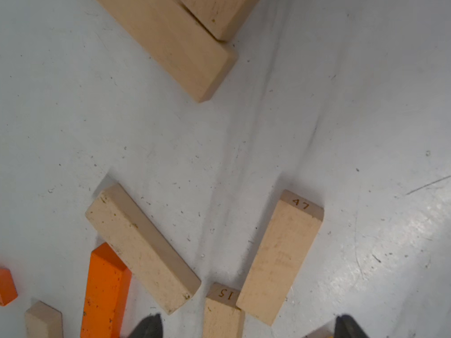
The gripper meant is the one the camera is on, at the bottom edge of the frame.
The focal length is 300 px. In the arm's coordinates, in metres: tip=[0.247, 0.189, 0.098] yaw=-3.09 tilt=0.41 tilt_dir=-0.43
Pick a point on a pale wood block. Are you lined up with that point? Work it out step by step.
Pale wood block: at (296, 217)
Where the gripper would land: (297, 228)
Offset right in the picture ≈ -0.001 m
Offset up in the picture ≈ 0.006 m
Picture right, in the arm's axes = (cos(yaw), sin(yaw)) = (cos(-3.09), sin(-3.09)) = (-0.999, -0.052)
Picture up, in the arm's axes = (-sin(yaw), cos(yaw)) = (0.052, -0.999)
Move = offset right × picture right + offset up × picture up = -0.001 × (-0.999, -0.052) + 0.006 × (0.052, -0.999) = (0.001, -0.006) m
New position = tip + move = (0.247, 0.189) + (0.001, -0.006) = (0.248, 0.183) m
Distance to move = √(0.001² + (-0.006)²) = 0.006 m
Lined up (within 0.02 m)? 0.006 < 0.02, so yes
